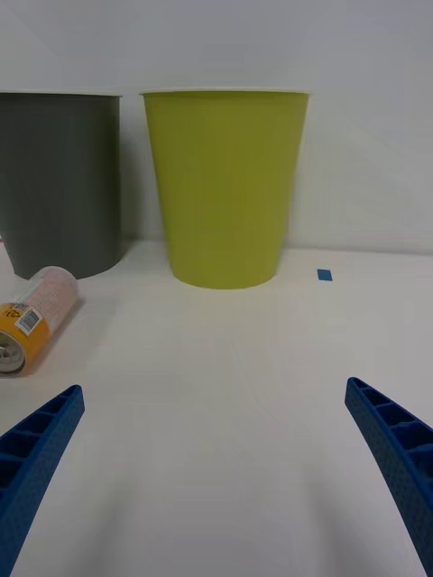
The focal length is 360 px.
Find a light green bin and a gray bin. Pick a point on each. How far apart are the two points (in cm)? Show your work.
Light green bin: pixel (225, 178), depth ≈ 38.7 cm
Gray bin: pixel (60, 183), depth ≈ 41.8 cm
Difference across the image ≈ 19.4 cm
Depth difference = 41.8 − 38.7 = 3.1 cm
Distance = √(difference across the image² + depth difference²) = √(19.4² + 3.1²) = 19.6 cm
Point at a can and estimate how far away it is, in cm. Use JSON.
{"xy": [27, 323], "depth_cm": 31.1}
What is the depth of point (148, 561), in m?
0.19
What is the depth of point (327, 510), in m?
0.21
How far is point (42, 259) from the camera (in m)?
0.46
